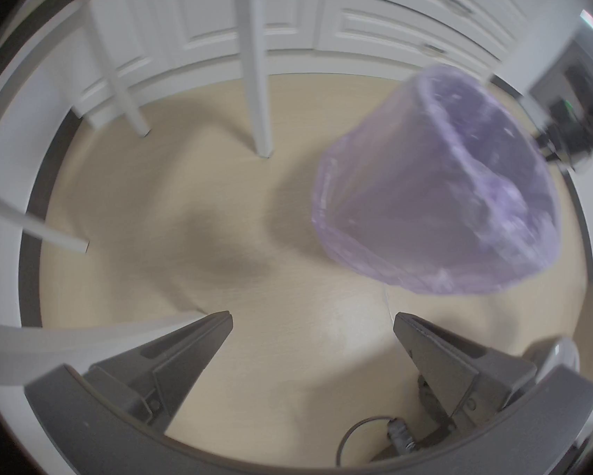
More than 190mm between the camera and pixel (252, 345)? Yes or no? Yes.
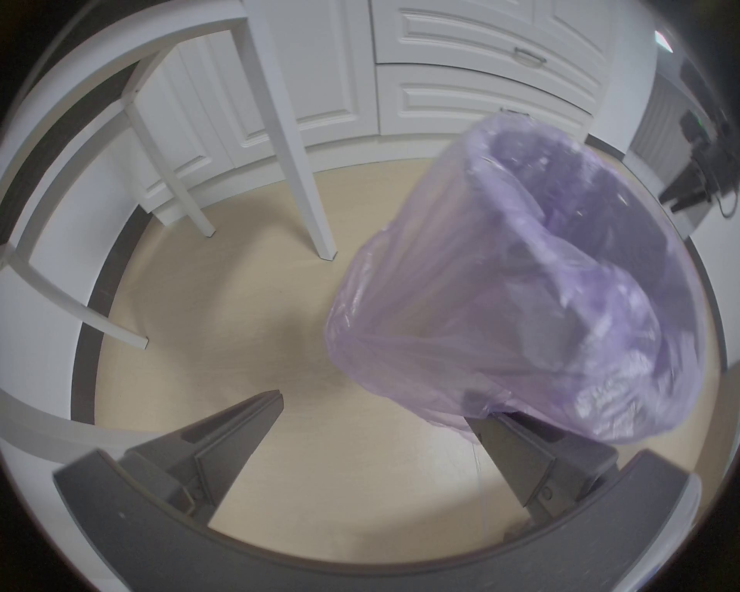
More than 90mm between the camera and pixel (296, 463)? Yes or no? Yes.
